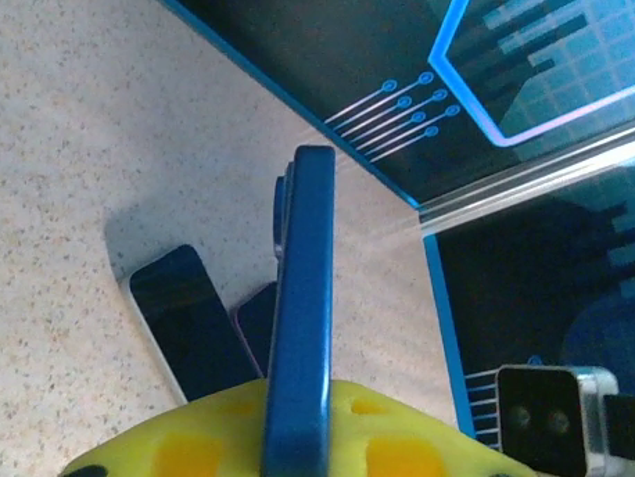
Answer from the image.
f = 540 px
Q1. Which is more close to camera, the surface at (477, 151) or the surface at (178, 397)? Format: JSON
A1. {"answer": "surface at (178, 397)"}

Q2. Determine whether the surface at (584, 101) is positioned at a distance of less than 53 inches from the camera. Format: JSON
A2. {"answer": true}

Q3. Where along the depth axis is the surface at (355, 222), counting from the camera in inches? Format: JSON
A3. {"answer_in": 25.2}

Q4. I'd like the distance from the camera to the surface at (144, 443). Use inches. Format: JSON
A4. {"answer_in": 2.8}

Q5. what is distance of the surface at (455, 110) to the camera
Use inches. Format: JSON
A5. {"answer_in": 27.2}

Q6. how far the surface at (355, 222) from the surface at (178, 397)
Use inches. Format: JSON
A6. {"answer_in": 13.8}

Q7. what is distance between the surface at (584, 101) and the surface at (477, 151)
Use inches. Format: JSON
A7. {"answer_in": 5.7}

